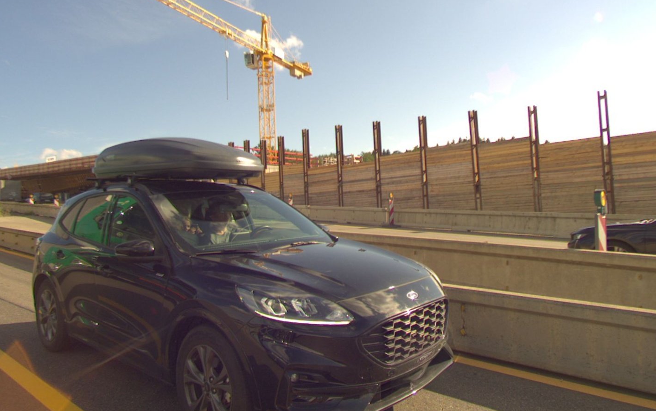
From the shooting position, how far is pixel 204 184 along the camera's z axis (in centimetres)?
509

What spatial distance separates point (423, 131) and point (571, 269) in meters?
22.4

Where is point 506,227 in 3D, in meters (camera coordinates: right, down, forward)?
(6.35, 0.75, 16.64)

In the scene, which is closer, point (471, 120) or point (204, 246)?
point (204, 246)

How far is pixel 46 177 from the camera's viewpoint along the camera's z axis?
64.5 meters

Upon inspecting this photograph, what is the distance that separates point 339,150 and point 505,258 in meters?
25.4

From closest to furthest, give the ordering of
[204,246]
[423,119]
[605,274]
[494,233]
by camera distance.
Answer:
[204,246] → [605,274] → [494,233] → [423,119]

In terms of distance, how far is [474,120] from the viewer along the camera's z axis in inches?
997

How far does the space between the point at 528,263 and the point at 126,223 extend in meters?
4.79

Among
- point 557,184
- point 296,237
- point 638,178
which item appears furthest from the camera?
point 557,184

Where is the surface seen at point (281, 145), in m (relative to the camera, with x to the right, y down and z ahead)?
(-3.52, -4.40, 34.67)

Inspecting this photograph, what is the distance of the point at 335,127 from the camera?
31.2 m

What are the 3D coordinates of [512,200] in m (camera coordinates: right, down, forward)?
(9.47, -0.26, 24.03)

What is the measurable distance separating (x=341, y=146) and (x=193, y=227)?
2667 centimetres

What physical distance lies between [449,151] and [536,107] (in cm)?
488

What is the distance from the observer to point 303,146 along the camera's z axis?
33.1 m

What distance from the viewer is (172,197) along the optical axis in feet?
14.2

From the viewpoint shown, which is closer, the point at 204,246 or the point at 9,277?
the point at 204,246

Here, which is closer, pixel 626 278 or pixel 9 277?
pixel 626 278

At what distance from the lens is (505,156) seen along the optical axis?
79.5 feet

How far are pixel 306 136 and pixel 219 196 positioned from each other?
2880 cm

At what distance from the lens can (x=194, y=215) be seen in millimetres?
4943

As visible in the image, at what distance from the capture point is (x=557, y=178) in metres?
22.7
